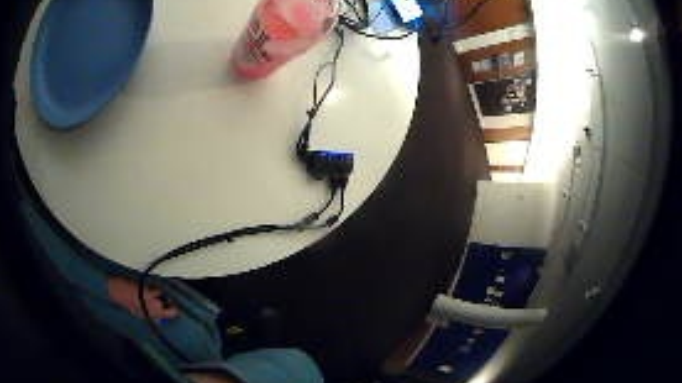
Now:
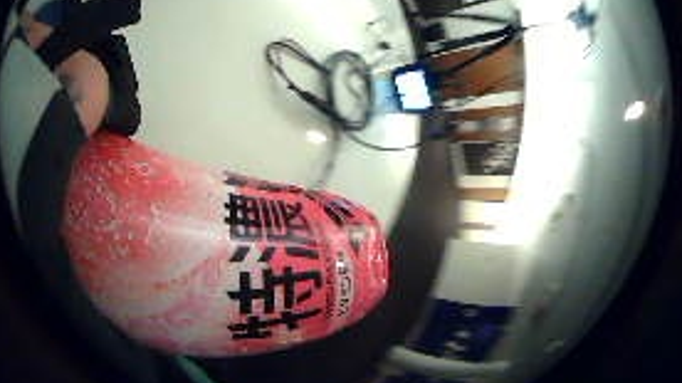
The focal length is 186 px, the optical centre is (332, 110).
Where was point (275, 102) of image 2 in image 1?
hidden
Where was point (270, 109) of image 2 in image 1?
hidden
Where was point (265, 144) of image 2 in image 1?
hidden
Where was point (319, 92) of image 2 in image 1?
hidden
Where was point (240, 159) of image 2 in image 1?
hidden
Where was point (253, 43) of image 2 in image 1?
out of view
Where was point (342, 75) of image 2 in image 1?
out of view
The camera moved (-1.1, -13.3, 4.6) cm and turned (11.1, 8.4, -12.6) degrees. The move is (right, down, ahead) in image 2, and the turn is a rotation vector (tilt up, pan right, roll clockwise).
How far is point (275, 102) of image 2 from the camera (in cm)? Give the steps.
Match in image 1: hidden, so can't triangulate
Depth ≈ 25.9 cm
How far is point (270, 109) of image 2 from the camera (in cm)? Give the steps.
Match in image 1: hidden, so can't triangulate
Depth ≈ 25.3 cm
